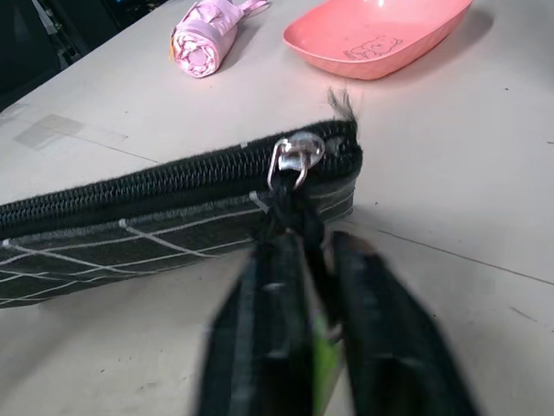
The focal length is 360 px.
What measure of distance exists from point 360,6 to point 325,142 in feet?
1.056

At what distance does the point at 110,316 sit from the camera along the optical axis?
8.05 inches

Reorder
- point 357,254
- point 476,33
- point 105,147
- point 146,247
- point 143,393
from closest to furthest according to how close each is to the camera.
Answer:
1. point 357,254
2. point 146,247
3. point 143,393
4. point 476,33
5. point 105,147

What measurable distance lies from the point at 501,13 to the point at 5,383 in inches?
17.42

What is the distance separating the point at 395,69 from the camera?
28.3 centimetres

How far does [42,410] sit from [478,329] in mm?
207

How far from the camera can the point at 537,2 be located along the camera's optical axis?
0.299m

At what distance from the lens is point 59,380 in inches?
7.28

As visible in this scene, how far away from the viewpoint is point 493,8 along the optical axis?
31.4 cm

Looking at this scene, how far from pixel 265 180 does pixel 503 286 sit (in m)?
0.125

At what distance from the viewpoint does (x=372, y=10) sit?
0.342 meters

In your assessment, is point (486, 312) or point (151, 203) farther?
point (486, 312)

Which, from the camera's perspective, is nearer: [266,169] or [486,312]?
[266,169]

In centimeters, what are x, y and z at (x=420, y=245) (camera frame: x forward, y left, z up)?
(17.9, -7.1, -1.9)

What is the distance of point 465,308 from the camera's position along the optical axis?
0.152 m

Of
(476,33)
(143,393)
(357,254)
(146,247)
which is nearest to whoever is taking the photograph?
(357,254)

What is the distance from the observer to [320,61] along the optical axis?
30.5 centimetres

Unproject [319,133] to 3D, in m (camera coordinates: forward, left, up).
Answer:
(0.087, -0.010, 0.018)

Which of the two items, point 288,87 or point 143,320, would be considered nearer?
point 143,320

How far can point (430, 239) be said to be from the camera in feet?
0.589

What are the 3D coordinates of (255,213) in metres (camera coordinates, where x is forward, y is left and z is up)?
(0.102, 0.006, -0.002)

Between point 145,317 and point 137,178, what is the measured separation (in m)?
0.130

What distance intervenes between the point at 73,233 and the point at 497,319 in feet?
0.518
